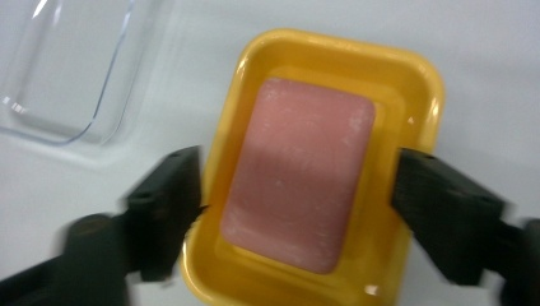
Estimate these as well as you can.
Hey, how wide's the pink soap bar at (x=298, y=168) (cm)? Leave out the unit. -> 5.0
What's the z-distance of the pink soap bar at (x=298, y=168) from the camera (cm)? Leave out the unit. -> 11.6
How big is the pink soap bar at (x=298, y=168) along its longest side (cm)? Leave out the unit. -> 7.6
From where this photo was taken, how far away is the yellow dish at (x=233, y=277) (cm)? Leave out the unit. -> 13.3
